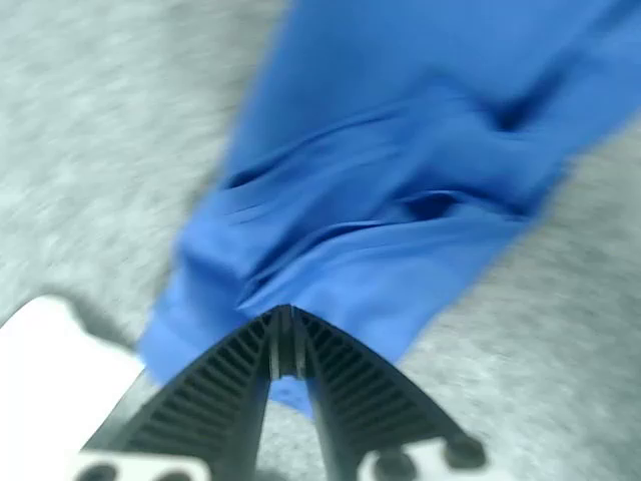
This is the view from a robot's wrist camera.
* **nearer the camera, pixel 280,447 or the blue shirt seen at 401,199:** blue shirt seen at 401,199
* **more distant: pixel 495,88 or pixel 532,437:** pixel 532,437
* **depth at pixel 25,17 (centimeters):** 19.7
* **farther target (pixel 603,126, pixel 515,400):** pixel 515,400
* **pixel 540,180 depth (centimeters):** 18.1
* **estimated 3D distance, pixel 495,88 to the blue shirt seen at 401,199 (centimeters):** 5.5
